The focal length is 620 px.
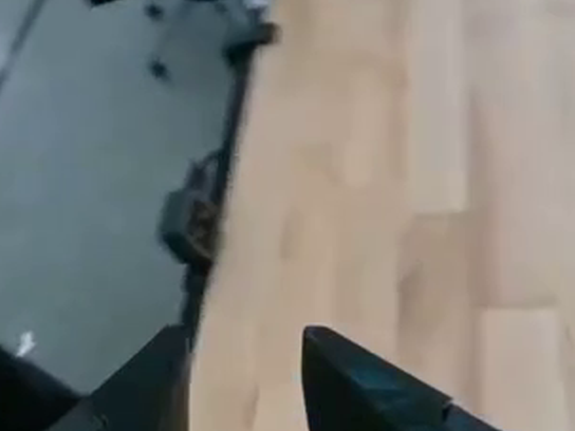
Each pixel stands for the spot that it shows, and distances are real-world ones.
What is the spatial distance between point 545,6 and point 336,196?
0.232 metres

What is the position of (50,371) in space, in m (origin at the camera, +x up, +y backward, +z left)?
(-0.417, -1.563, 0.635)

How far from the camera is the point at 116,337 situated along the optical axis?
5.102 feet

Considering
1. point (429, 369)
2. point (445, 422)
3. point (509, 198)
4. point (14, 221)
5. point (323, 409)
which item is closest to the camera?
point (445, 422)

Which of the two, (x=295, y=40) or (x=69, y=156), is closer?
(x=295, y=40)

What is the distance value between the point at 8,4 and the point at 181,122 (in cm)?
173.4

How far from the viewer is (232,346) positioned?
1.446ft

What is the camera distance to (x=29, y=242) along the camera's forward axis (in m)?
1.907

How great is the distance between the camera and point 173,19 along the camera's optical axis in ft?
7.714

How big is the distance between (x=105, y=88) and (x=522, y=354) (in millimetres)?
2129

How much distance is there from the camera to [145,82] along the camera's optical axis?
2186 millimetres

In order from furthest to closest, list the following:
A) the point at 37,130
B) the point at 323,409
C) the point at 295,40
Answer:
the point at 37,130 → the point at 295,40 → the point at 323,409

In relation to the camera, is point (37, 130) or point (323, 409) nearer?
point (323, 409)

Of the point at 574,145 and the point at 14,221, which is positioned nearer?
the point at 574,145

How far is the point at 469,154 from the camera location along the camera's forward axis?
0.477 metres

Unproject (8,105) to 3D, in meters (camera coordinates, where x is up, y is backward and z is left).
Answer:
(0.466, -2.473, 1.173)

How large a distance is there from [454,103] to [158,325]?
1180 mm

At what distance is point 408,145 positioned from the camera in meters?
0.502

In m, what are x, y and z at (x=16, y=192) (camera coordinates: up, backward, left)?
(0.083, -2.095, 0.970)

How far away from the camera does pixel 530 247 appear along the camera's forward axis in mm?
418

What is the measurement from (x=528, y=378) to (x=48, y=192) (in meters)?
1.919

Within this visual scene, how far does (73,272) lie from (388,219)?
4.866 feet

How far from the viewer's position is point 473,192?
1.498ft
